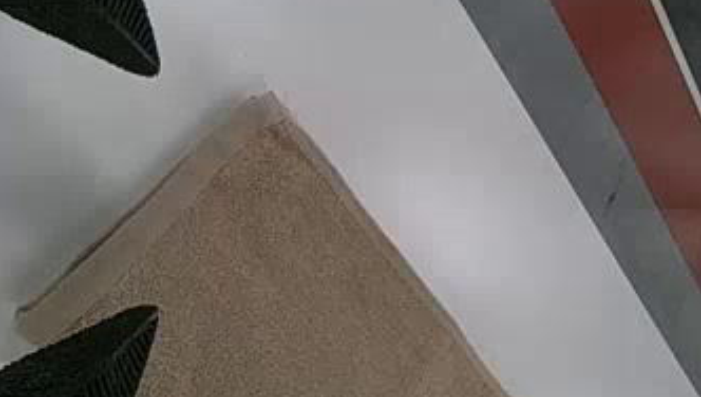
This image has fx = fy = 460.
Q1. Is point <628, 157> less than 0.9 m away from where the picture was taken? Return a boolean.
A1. False

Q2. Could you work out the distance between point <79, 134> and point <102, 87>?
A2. Between point <79, 134> and point <102, 87>, the distance is 0.025 m.

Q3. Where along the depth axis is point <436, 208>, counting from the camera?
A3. Point <436, 208> is at a depth of 0.334 m.

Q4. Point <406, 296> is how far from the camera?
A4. From the viewpoint of this photo, point <406, 296> is 0.314 m away.

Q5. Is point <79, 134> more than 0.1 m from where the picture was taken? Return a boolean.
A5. True

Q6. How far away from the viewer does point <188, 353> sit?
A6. Seen from the camera, point <188, 353> lies at a depth of 0.235 m.

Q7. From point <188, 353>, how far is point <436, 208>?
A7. Between point <188, 353> and point <436, 208>, the distance is 0.191 m.

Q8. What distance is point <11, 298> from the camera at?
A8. The distance from the camera to point <11, 298> is 0.191 m.

